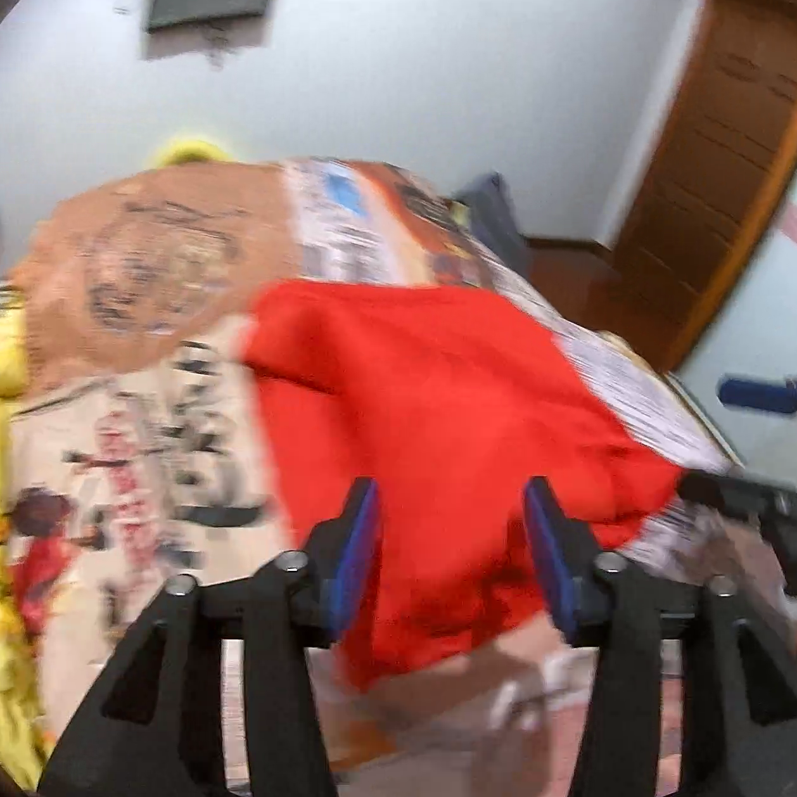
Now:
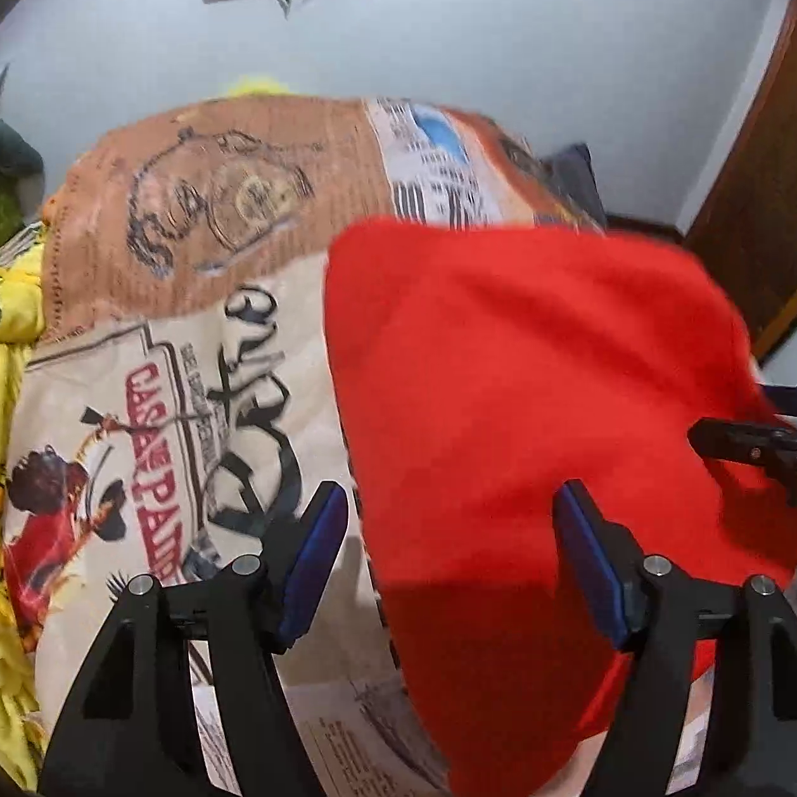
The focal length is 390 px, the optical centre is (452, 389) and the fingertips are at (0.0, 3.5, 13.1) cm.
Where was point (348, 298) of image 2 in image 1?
[274, 347]
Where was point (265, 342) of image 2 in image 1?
[208, 387]
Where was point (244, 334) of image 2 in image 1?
[191, 382]
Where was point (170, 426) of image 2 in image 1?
[138, 459]
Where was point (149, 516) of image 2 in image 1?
[126, 530]
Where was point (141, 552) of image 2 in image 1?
[123, 559]
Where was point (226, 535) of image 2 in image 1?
[191, 538]
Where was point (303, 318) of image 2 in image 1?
[238, 366]
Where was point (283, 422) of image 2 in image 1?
[231, 451]
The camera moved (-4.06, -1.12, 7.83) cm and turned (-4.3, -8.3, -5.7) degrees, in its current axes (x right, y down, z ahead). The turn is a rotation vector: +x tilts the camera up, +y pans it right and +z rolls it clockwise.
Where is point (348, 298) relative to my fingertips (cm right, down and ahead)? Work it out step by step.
In image 1: (274, 347)
Lens distortion: too large to triangulate
Estimated depth ≈ 16.1 cm
Right of the camera ≈ -4.5 cm
Down from the camera ≈ -3.9 cm
From the fingertips = (right, down, depth) − fingertips = (-4.5, -3.9, 16.1) − (0.0, 3.5, 13.1) = (-4.5, -7.4, 3.0) cm
Between the fingers? no
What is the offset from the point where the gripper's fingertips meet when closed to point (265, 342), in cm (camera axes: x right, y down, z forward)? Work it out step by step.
In image 1: (208, 387)
Lens distortion: too large to triangulate
Estimated depth ≈ 28.2 cm
Right of the camera ≈ -14.8 cm
Down from the camera ≈ -3.7 cm
From the fingertips = (right, down, depth) − fingertips = (-14.8, -3.7, 28.2) − (0.0, 3.5, 13.1) = (-14.8, -7.2, 15.1) cm
Between the fingers? no
